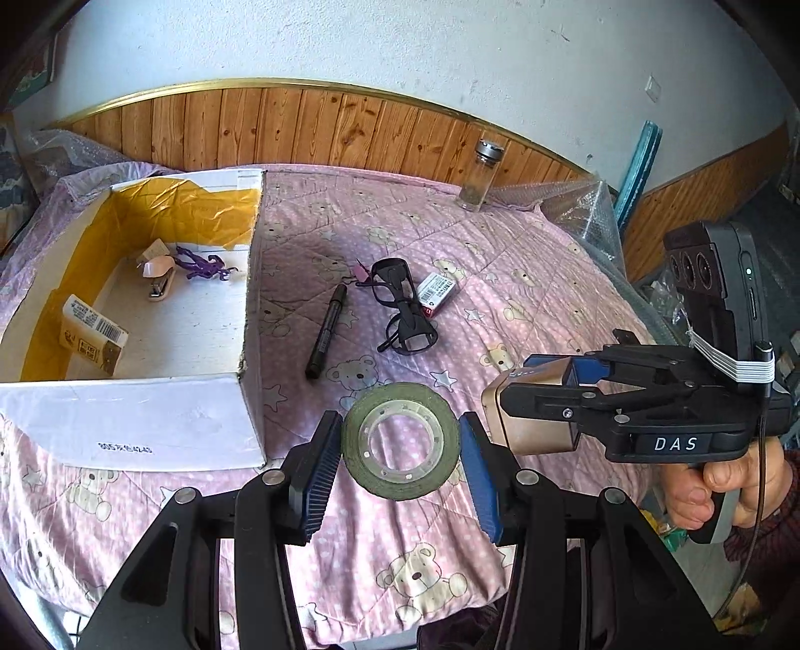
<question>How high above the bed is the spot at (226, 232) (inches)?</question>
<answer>1.2</answer>
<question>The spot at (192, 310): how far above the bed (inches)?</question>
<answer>0.0</answer>
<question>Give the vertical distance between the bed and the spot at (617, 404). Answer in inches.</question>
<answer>6.6</answer>
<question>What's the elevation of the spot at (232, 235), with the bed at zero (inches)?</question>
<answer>1.0</answer>
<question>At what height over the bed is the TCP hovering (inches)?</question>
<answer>4.9</answer>
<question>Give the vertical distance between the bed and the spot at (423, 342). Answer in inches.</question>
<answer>0.7</answer>
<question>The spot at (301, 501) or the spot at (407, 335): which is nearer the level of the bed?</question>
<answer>spot at (407, 335)</answer>
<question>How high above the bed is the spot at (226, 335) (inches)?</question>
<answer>0.0</answer>
